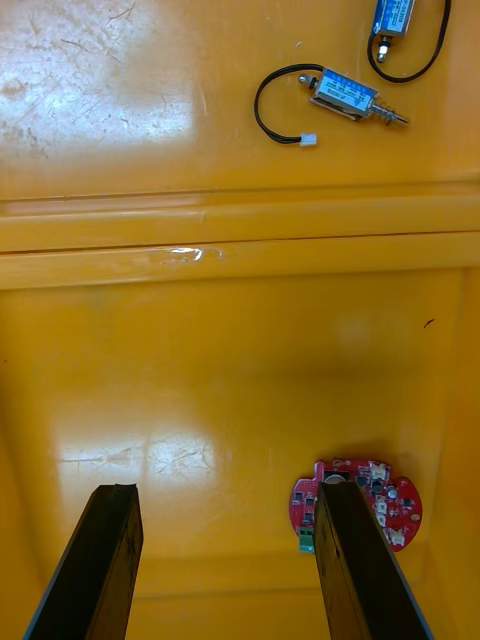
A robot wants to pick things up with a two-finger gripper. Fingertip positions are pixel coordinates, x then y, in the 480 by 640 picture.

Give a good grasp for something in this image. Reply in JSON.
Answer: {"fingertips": [[338, 137], [368, 68]]}

